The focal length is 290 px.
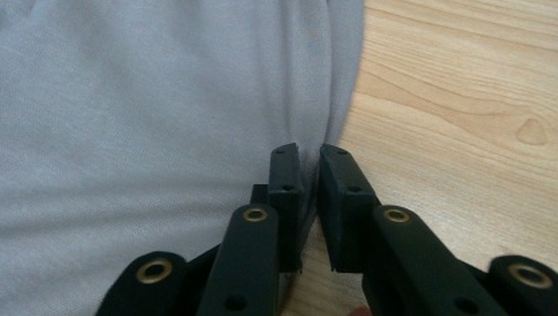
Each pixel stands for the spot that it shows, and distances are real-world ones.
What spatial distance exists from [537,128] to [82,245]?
0.182 metres

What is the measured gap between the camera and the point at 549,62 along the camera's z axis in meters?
0.145

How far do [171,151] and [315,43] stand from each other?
8.2 cm

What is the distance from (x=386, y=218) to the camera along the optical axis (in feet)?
0.225

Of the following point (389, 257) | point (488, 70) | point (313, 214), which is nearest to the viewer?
point (389, 257)

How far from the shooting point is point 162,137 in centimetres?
10.7

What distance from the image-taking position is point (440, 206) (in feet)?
0.368

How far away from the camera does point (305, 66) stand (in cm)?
12.5

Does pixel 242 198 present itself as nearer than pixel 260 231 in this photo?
No

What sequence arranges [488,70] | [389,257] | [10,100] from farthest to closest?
1. [488,70]
2. [10,100]
3. [389,257]

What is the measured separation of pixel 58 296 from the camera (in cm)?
8.1

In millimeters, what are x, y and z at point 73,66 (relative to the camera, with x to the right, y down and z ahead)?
(-92, -41, 129)

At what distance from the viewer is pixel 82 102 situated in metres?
0.117

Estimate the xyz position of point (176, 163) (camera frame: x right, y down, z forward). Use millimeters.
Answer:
(-35, 2, 100)

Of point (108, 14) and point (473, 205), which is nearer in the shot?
point (473, 205)

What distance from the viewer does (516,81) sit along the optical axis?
0.140 meters

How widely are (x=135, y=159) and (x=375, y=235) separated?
0.081 metres

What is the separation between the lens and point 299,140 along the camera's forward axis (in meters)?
0.105

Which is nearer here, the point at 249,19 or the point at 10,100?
the point at 10,100

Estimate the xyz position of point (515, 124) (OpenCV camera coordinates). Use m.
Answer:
(0.105, -0.015, 0.129)

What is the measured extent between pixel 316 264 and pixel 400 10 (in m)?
0.145

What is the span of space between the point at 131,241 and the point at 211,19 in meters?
0.116
